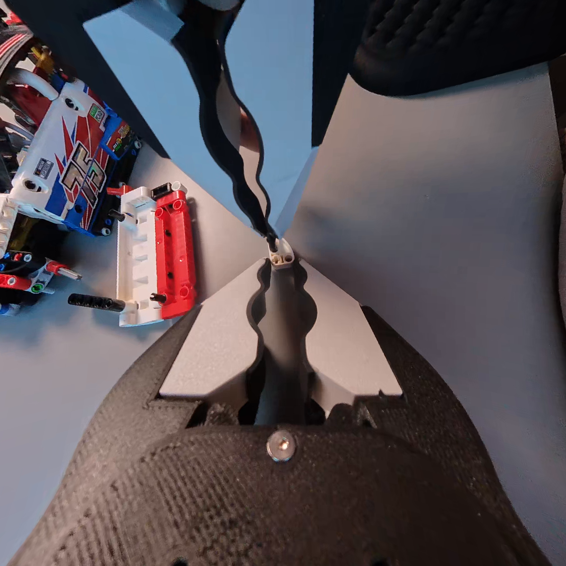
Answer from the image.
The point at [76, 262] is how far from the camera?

7 inches

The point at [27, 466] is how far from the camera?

5 inches

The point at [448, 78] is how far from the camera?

7 inches

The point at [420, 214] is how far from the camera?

6 inches

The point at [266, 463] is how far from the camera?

2 inches

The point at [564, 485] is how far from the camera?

4 inches

